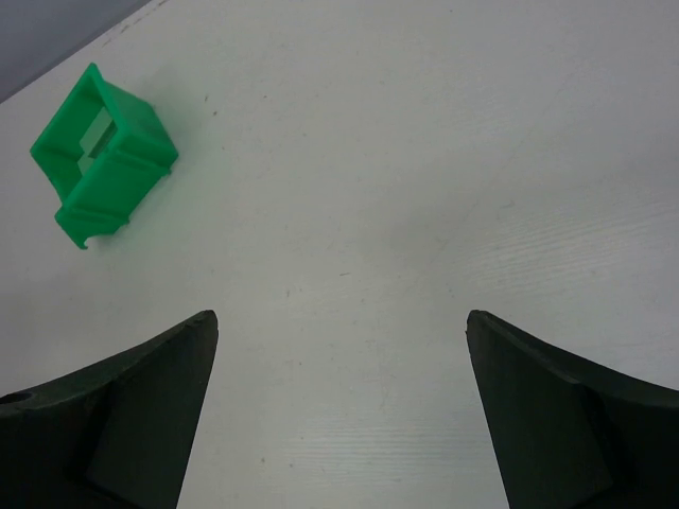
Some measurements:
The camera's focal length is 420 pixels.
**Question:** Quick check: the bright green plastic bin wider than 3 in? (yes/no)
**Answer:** Yes

